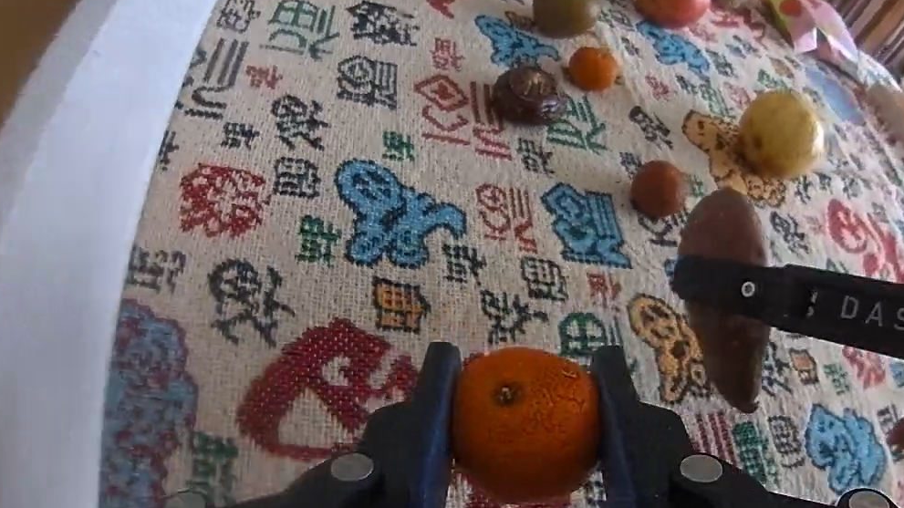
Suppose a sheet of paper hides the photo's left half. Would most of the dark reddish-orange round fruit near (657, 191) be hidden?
no
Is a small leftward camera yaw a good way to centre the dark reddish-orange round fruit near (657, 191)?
no
